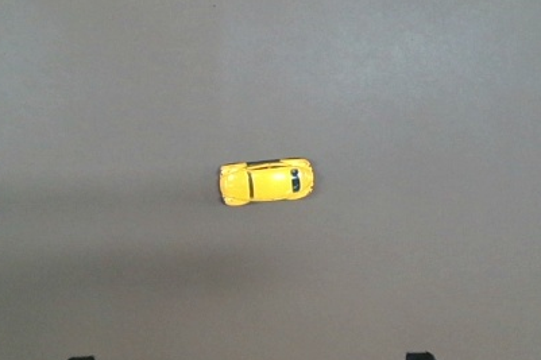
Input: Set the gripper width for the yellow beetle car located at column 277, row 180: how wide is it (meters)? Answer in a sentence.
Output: That'd be about 0.045 meters.
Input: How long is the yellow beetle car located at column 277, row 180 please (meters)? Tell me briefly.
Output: Around 0.105 meters long.
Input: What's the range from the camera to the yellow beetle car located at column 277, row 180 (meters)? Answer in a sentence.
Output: The yellow beetle car located at column 277, row 180 sits about 0.574 meters away.
